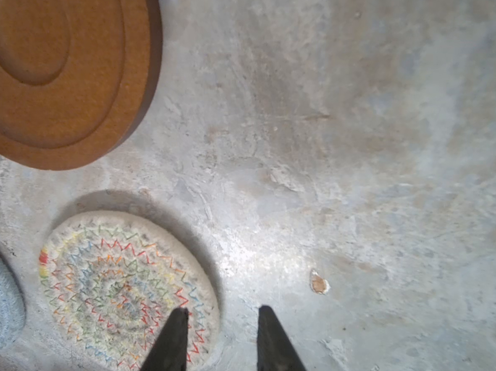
Is the cream crochet coaster seen at (120,272) to the gripper's left or to its right? Tell me briefly. Confirmed: left.
Tool tip moves 2.8 inches along its heading. Still short of the cream crochet coaster seen at (120,272) afterwards? no
